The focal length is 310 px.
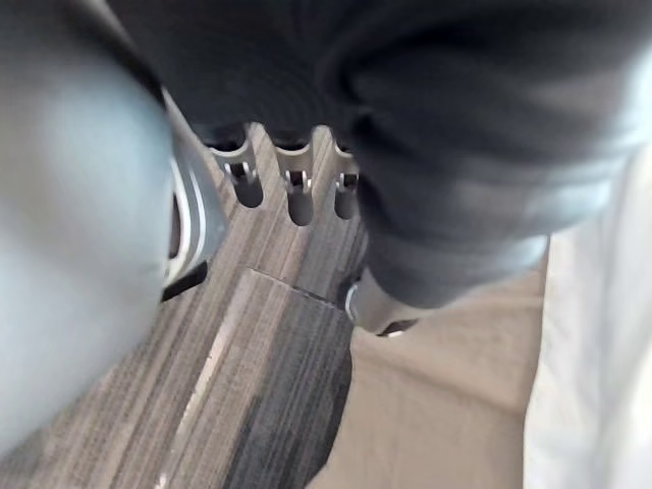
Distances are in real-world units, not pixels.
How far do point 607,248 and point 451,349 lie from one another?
0.159 metres

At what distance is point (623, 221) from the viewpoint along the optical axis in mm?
229

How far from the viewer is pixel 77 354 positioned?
9.0cm

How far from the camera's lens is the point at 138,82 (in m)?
0.098

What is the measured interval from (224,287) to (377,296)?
527 mm

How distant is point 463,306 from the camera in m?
0.327

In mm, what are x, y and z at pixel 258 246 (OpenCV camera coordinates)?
(-150, -16, 597)

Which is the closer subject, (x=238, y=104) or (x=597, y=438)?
(x=238, y=104)

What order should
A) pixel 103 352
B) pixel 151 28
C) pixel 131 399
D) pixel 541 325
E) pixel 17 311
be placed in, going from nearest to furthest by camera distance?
pixel 151 28, pixel 17 311, pixel 103 352, pixel 541 325, pixel 131 399

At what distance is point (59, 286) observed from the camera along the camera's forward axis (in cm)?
8.2

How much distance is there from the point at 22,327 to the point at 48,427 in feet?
1.750

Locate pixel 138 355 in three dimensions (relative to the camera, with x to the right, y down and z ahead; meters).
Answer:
(-0.314, 0.160, 0.488)

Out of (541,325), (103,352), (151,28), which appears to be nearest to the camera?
(151,28)

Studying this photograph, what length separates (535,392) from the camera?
0.782 ft

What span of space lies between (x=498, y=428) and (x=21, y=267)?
0.312m

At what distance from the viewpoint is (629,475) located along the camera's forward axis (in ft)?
0.538

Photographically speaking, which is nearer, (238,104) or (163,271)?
(238,104)

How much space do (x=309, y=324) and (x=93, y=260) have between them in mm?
556

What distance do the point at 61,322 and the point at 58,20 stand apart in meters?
0.081

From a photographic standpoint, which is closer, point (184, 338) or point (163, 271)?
point (163, 271)

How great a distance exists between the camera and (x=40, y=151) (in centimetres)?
7.9

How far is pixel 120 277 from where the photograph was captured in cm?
9.8

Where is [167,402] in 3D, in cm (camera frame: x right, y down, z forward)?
(-27.3, 24.2, 50.0)
